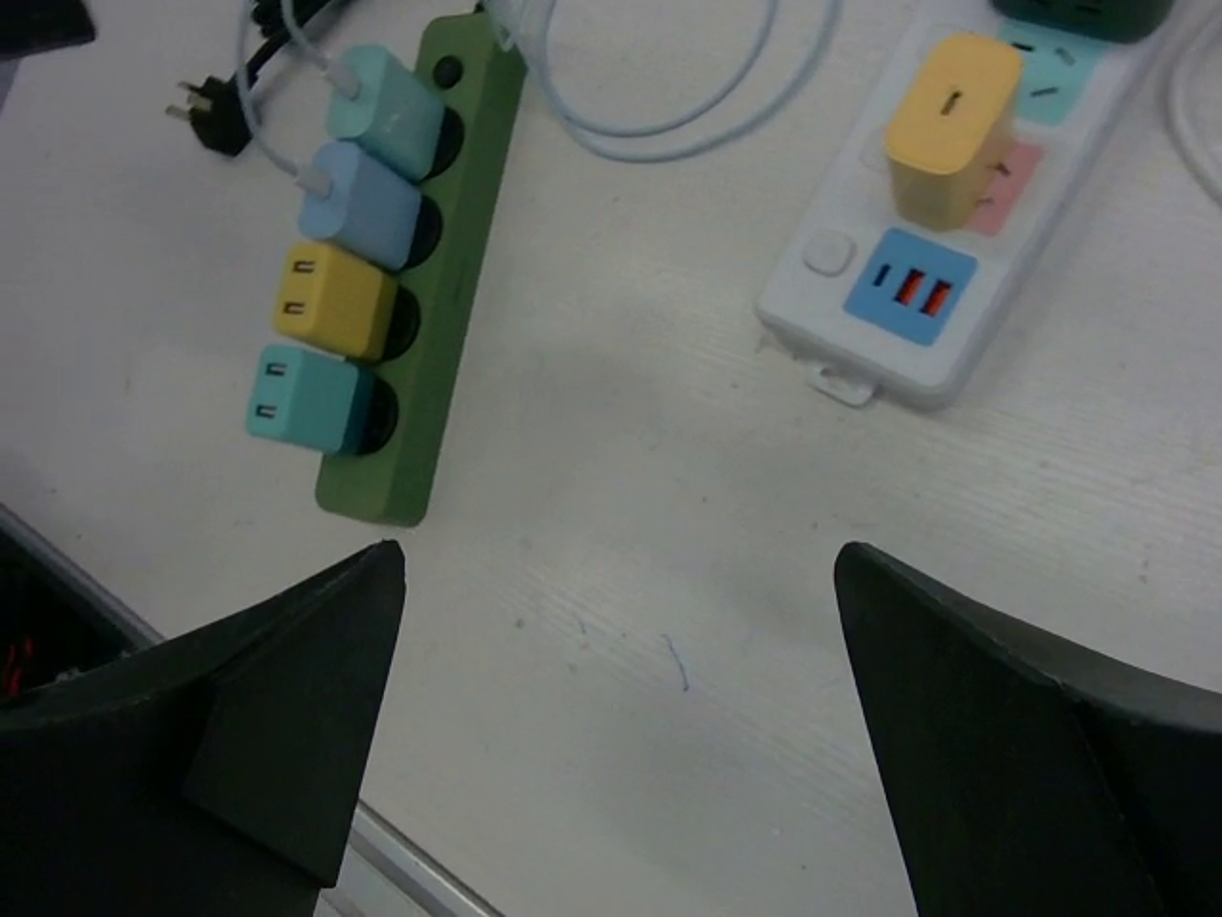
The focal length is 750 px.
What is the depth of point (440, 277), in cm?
34.1
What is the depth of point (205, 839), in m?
0.08
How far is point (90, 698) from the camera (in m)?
0.07
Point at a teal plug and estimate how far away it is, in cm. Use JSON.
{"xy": [392, 115], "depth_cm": 32.0}
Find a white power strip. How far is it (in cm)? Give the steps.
Pixel: (829, 300)
Opposite edges: (854, 126), (1046, 237)
Size in the image = sqrt((1046 - 854)^2 + (237 - 126)^2) = 222 px
Real size: about 7.8 cm
Depth = focal length * real size / size in the image = 750 * 7.8 / 222 = 26.4 cm
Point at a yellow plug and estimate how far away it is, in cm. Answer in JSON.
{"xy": [951, 125], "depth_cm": 21.9}
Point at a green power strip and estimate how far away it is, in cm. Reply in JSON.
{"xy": [384, 486], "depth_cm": 33.7}
